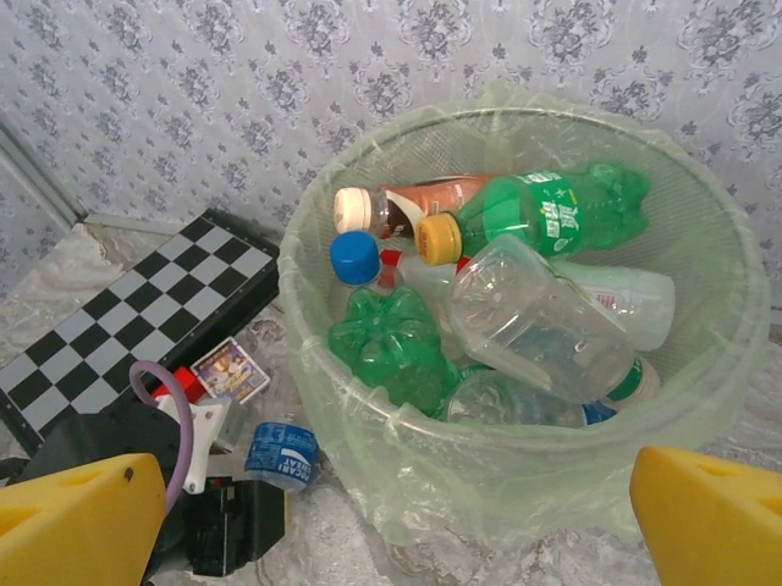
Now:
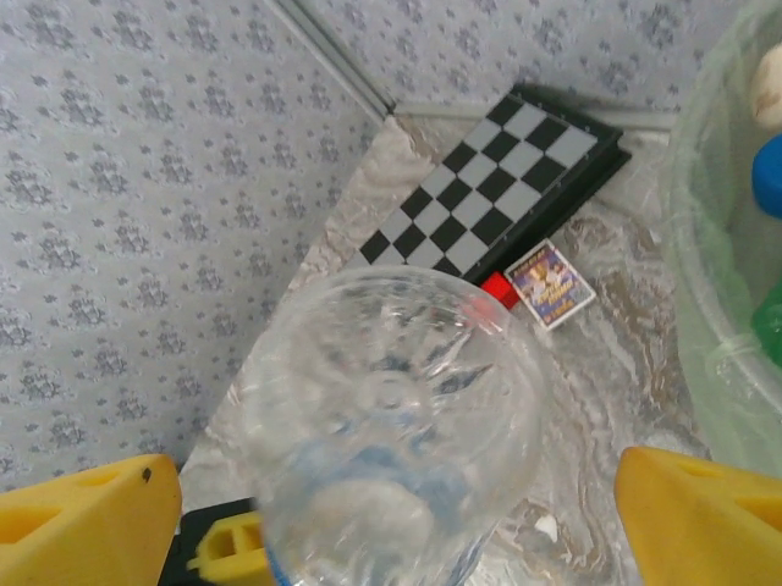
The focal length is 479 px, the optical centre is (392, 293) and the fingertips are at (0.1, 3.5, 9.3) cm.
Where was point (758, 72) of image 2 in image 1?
[334, 203]
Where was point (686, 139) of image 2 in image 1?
[291, 231]
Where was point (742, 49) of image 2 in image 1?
[323, 187]
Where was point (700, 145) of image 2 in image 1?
[300, 235]
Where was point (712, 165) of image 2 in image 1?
[308, 248]
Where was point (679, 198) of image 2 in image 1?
[286, 263]
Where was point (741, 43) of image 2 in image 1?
[322, 184]
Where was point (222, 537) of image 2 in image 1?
out of view
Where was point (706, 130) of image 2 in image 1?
[304, 227]
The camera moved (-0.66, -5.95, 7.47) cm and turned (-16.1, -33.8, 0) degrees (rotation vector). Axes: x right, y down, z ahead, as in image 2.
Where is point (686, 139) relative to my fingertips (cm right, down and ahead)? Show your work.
In image 1: (291, 231)
Lens distortion: small
With the camera's turn undone = (291, 231) rotated by (16.1, 33.8, 0) degrees = (591, 73)
Shift in x = 591 - 686 = -95 px
Pixels from centre = 591 - 392 = 199 px
Depth = (focal length * move right - pixels from centre * move ahead) / shift = (479 * (-0.66) - 199 * 7.47) / (-95) = (-316.14 - 1486.53) / (-95) = -1802.67 / (-95) = 19.0 cm
Right of the camera: about 11.8 cm
Down from the camera: about -6.2 cm
From the fingertips = (right, down, depth) - fingertips = (11.8, -6.2, 19.0) - (0.1, 3.5, 9.3) = (11.7, -9.7, 9.7) cm
Would closing now pinch that exact spot? no
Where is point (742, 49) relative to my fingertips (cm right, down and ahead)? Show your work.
In image 1: (323, 187)
Lens distortion: small
With the camera's turn undone = (323, 187) rotated by (16.1, 33.8, 0) degrees = (634, 8)
Shift in x = 634 - 742 = -108 px
Pixels from centre = 634 - 392 = 242 px
Depth = (focal length * move right - pixels from centre * move ahead) / shift = (479 * (-0.66) - 242 * 7.47) / (-108) = (-316.14 - 1807.74) / (-108) = -2123.88 / (-108) = 19.7 cm
Right of the camera: about 14.6 cm
Down from the camera: about -10.2 cm
From the fingertips = (right, down, depth) - fingertips = (14.6, -10.2, 19.7) - (0.1, 3.5, 9.3) = (14.5, -13.7, 10.4) cm
Would closing now pinch that exact spot? no
